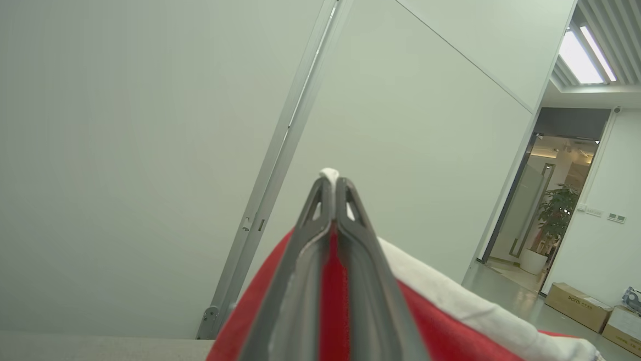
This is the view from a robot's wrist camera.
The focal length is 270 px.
At what distance from the camera does the surface at [367, 139] appear? (Unit: centimeters) Answer: The camera is separated from the surface at [367, 139] by 82.3 cm.
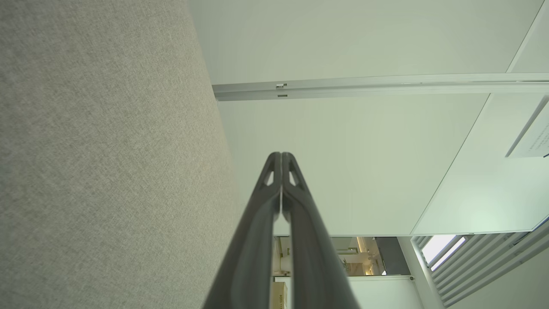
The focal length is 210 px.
At what distance from the camera does the surface at [311, 35] appear? (Unit: centimeters) Answer: The camera is separated from the surface at [311, 35] by 60.9 cm.
